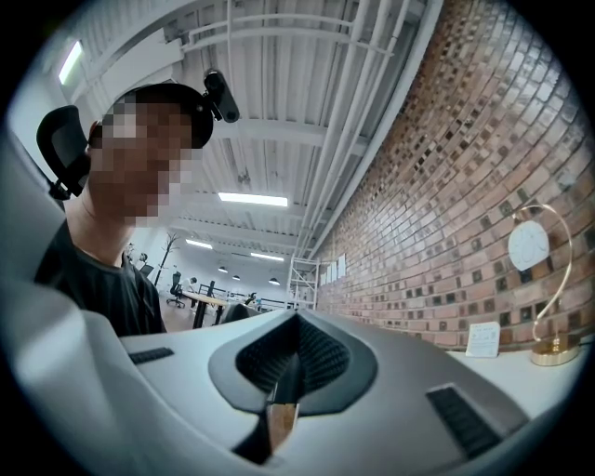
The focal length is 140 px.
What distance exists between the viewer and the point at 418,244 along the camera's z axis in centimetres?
65.9

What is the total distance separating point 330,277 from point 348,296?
28.83 inches

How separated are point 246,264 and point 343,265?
12.679 ft

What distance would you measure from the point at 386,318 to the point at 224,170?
3145 mm

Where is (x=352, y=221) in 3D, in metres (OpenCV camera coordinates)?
(0.703, -0.183, 1.690)

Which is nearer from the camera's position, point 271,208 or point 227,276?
point 271,208

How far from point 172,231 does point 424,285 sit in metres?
6.969

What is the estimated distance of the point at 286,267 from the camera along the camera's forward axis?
4.779 meters

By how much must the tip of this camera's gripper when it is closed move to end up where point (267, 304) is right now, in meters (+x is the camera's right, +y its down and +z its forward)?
(-0.972, 2.208, 4.230)

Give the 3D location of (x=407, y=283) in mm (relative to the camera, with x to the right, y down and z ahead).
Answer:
(666, 282, 693)

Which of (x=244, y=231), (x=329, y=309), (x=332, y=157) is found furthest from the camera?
(x=244, y=231)

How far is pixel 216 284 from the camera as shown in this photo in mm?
4469

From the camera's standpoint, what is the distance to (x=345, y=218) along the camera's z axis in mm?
1954

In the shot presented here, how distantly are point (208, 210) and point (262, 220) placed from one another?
5.248 ft

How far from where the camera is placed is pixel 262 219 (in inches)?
147.66

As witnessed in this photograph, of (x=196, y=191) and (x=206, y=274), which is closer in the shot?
(x=196, y=191)

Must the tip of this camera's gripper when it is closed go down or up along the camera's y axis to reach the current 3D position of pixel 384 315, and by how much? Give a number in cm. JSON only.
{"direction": "down", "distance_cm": 50.7}

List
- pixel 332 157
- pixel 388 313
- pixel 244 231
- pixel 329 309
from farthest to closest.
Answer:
pixel 244 231, pixel 329 309, pixel 332 157, pixel 388 313

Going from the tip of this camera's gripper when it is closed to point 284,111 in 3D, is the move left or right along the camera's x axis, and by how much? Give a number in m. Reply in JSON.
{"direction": "left", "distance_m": 0.144}

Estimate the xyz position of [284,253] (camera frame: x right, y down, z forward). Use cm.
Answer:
(-44.5, 59.1, 481.9)

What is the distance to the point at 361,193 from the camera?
1.530 metres

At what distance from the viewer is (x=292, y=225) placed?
3848mm

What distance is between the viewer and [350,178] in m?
2.138

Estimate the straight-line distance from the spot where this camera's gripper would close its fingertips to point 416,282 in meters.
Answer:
0.879

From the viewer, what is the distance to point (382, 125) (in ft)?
3.443

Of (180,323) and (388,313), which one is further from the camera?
(180,323)

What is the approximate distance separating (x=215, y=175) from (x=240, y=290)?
143.44 inches
